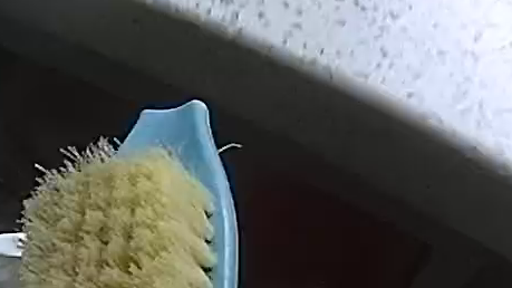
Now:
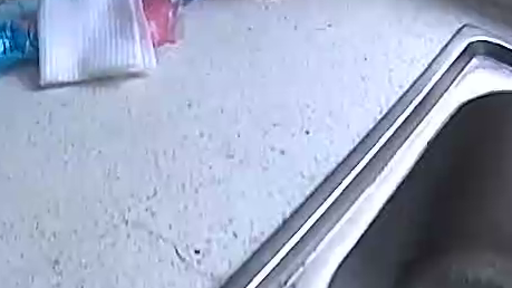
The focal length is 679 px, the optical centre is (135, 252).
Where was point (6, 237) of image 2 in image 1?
out of view
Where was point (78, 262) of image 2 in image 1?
out of view
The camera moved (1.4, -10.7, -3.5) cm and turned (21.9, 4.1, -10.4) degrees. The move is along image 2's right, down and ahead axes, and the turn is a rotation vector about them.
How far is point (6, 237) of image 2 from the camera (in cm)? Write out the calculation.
Match in image 1: out of view, so can't triangulate
Depth ≈ 33.1 cm
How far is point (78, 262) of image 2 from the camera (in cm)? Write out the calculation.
Match in image 1: out of view, so can't triangulate
Depth ≈ 31.8 cm
